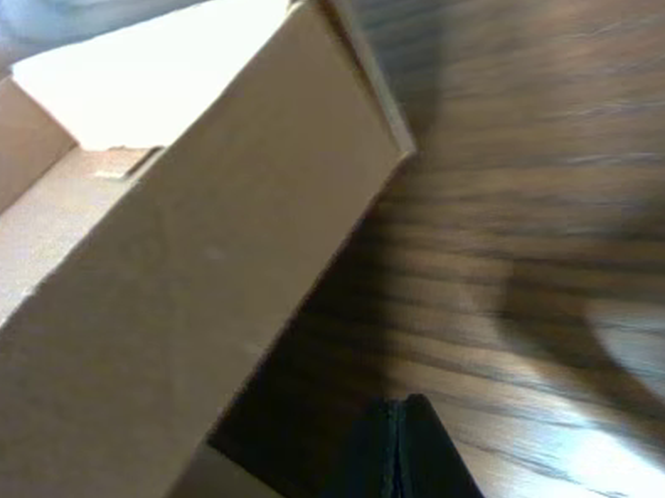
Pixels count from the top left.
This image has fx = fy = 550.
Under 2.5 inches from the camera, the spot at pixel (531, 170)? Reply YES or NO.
NO.

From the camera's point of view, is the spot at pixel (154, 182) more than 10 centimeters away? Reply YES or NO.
NO.

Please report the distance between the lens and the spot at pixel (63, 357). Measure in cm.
8.0

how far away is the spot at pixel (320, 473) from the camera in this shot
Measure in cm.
15.7

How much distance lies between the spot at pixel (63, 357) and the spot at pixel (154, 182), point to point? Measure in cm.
2.7

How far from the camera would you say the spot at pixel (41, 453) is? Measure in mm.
80

